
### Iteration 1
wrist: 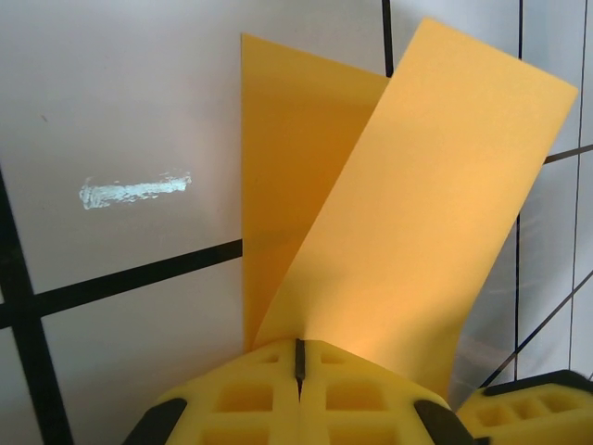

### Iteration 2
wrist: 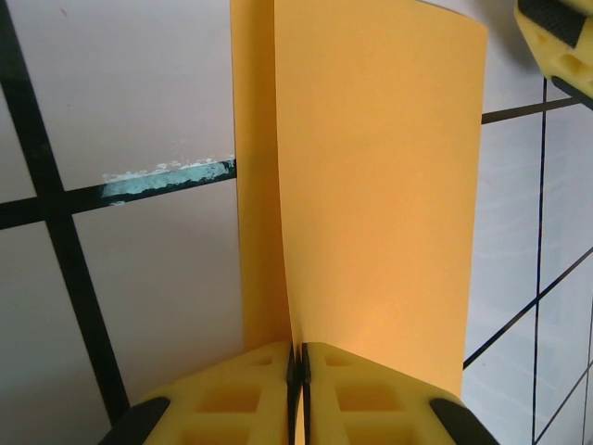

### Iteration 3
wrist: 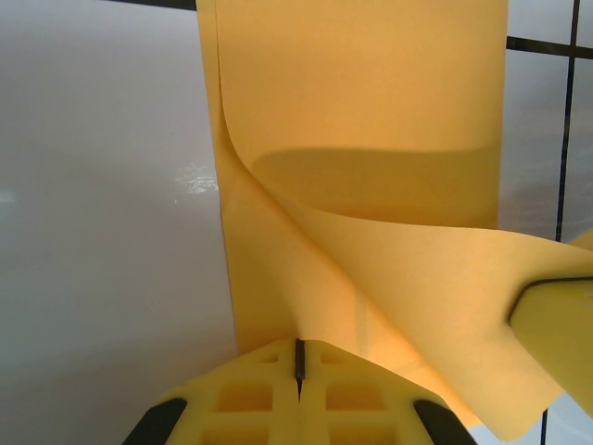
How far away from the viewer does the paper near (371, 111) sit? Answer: About 3.8 in from the camera.
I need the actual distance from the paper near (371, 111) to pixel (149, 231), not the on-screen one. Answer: Close to 2.5 in.
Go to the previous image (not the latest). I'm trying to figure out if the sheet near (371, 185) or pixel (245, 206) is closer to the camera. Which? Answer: I'd say pixel (245, 206).
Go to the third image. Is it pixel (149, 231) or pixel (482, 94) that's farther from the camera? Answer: Pixel (482, 94) is more distant.
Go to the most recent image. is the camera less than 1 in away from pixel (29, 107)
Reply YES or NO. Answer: NO
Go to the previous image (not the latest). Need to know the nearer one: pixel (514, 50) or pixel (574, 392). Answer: Should be pixel (514, 50).
